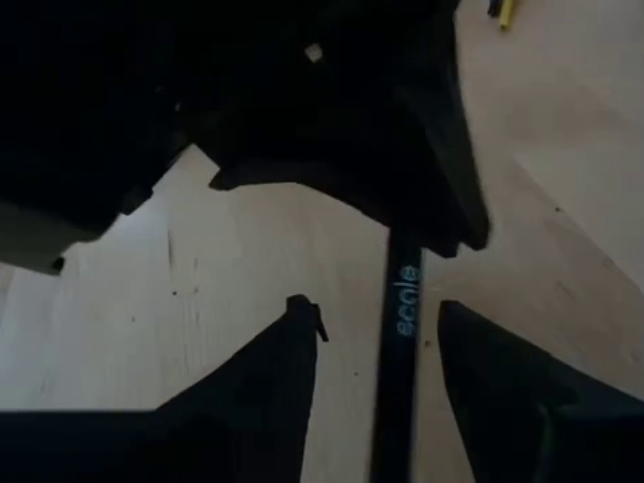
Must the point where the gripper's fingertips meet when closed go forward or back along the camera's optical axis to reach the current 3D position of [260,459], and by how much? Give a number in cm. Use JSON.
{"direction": "back", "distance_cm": 5.3}

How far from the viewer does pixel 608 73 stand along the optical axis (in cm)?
18.0

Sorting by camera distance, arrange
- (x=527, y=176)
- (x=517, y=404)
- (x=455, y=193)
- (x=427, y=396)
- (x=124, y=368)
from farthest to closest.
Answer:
(x=124, y=368) > (x=527, y=176) > (x=427, y=396) > (x=455, y=193) > (x=517, y=404)

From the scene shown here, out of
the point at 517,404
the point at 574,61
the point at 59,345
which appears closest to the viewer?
the point at 517,404

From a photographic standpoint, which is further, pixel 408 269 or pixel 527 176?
pixel 527 176

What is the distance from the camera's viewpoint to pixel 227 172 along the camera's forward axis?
0.122 metres

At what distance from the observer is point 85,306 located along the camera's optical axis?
0.257m

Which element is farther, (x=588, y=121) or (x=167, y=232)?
(x=167, y=232)

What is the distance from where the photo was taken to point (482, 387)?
8.1 cm

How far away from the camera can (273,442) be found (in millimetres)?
61

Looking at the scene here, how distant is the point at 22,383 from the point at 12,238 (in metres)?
0.222

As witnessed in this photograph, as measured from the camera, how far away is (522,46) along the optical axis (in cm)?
21.1

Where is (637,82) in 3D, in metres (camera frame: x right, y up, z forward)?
(0.130, 0.065, 0.171)

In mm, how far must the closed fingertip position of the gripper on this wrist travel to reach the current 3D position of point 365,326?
61

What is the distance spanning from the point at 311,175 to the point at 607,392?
0.083 meters

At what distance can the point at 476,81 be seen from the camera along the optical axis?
212 mm

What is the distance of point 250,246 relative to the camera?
22.2 cm

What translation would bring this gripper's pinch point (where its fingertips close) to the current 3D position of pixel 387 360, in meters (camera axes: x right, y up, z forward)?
(0.002, -0.012, 0.007)

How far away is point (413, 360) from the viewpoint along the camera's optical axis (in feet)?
0.379

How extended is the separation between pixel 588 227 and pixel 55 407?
256mm

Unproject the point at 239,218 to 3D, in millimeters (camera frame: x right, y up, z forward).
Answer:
(-44, 13, 237)

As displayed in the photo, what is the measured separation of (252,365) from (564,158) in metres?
0.154

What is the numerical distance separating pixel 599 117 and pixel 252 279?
0.165 m

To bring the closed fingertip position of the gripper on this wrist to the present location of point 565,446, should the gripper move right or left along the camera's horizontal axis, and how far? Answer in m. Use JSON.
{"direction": "right", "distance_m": 0.017}

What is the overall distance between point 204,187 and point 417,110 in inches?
7.63

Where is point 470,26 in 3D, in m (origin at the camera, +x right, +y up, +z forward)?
(0.083, 0.120, 0.238)
